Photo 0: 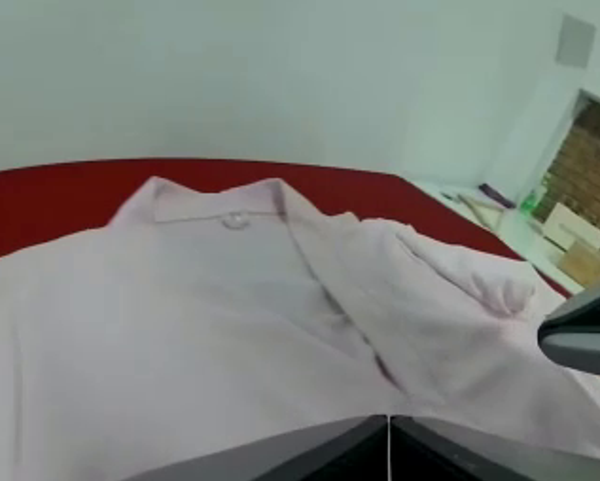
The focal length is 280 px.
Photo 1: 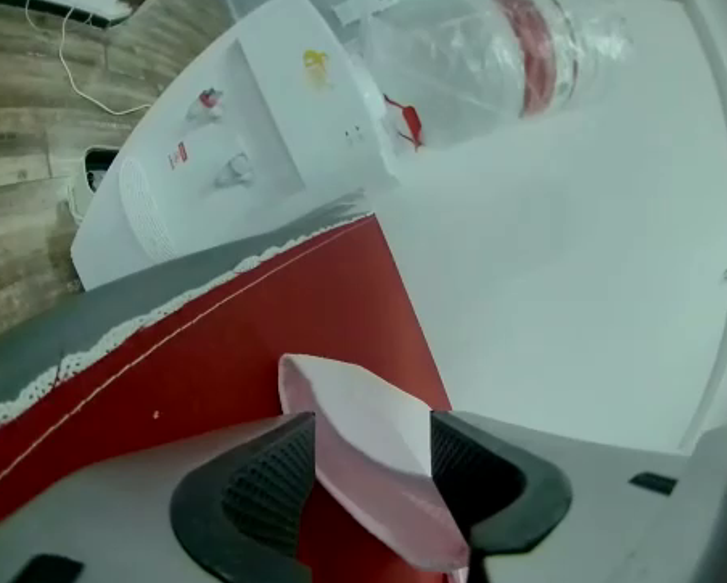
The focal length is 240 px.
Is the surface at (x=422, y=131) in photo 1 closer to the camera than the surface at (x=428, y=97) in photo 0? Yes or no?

yes

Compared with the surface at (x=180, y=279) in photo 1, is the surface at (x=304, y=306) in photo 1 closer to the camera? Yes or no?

no

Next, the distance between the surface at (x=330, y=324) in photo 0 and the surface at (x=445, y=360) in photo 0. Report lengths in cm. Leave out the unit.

9.5

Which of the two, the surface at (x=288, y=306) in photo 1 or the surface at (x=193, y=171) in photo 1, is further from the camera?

surface at (x=193, y=171) in photo 1

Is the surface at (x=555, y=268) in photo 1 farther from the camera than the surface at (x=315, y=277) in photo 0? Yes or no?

yes

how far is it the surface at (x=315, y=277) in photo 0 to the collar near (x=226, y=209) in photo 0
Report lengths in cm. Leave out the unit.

12.7

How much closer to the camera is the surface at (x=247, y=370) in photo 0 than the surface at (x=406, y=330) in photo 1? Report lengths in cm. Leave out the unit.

29.0

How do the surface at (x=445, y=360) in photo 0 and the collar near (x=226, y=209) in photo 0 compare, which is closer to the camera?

surface at (x=445, y=360) in photo 0

